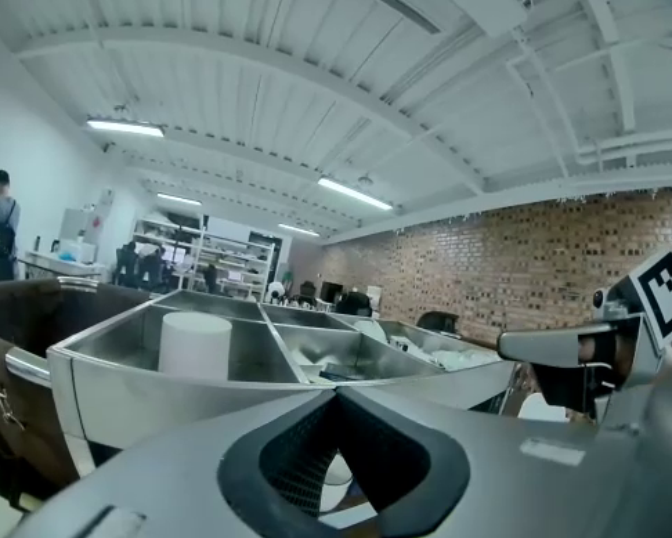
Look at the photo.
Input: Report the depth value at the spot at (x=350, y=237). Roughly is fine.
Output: Around 4.5 m.
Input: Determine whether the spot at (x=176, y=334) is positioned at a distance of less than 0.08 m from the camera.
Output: no
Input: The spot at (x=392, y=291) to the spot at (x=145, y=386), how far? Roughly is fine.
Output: 3.4 m or so.
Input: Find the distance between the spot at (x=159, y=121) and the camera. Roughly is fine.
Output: The camera is 1.9 m from the spot at (x=159, y=121).
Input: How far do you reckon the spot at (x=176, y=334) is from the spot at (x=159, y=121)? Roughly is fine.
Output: They're about 3.5 m apart.
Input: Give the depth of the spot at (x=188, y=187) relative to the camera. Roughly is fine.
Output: The depth is 3.6 m.
